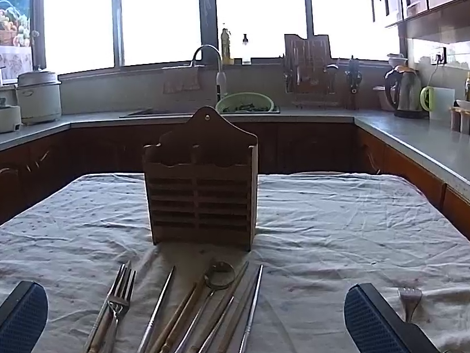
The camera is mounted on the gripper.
[request] Let's figure out how wide the wooden utensil holder is. (Unit: cm) Number only.
[reply] 15.4
[request] Distance from the spoon at [217, 280] to the white floral cloth at [332, 246] in cm? Number only.
[reply] 17.9
[request] Which one is farther, camera-wise: the white floral cloth or the fork?
[reply] white floral cloth
[request] Pick the nearer of the wooden utensil holder and the spoon.
[reply] spoon
